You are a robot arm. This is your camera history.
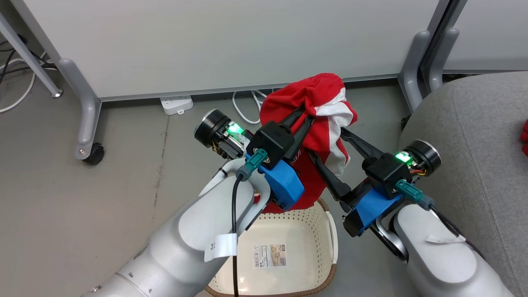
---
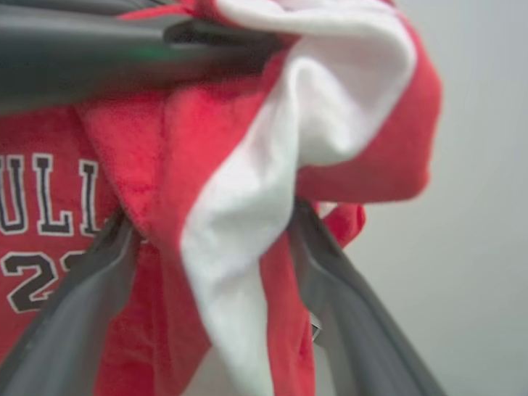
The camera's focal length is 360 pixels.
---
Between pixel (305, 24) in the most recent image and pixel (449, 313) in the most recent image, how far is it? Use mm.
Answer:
It comes to 645 mm.
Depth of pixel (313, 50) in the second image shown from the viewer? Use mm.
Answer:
That's 65 mm.
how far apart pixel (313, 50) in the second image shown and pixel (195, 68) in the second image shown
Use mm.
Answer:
24 mm or so.
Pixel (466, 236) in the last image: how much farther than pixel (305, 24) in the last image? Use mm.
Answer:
488 mm, approximately.
